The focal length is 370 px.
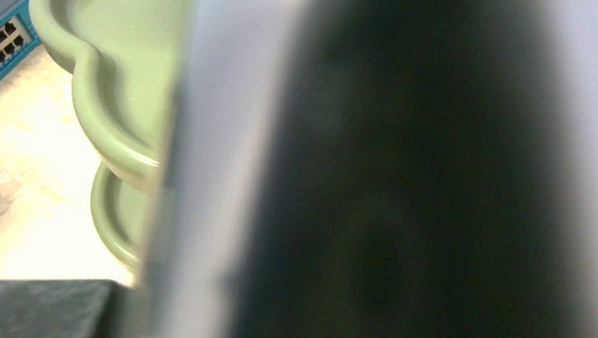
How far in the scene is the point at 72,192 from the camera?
281mm

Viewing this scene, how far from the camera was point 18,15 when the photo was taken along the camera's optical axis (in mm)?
370

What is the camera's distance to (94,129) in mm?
129

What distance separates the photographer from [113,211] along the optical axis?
0.260m

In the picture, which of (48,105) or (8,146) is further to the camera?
(48,105)

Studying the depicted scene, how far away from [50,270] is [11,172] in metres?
0.104

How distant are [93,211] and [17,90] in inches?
7.48

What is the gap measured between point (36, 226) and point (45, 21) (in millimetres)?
163

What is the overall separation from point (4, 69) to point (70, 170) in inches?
6.39

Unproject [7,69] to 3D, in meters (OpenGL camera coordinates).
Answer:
(-0.291, 0.099, -0.366)

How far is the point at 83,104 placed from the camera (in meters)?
0.136

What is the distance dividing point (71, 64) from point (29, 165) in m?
0.190

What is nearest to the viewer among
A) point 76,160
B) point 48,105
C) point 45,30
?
point 45,30

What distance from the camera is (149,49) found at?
17.5cm

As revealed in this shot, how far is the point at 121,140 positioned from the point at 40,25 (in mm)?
89

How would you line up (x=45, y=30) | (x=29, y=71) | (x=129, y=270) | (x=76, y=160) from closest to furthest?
(x=45, y=30) < (x=129, y=270) < (x=76, y=160) < (x=29, y=71)

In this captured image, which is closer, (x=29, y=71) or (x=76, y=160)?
(x=76, y=160)

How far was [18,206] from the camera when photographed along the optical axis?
27.4cm

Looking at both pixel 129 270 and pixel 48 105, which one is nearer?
pixel 129 270

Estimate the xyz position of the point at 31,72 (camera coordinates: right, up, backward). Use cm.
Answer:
(-26.9, 9.8, -37.0)

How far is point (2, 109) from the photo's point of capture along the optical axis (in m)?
0.338

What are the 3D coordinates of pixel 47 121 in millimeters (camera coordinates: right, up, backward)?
(-225, 42, -328)

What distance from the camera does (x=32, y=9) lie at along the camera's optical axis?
17.5cm
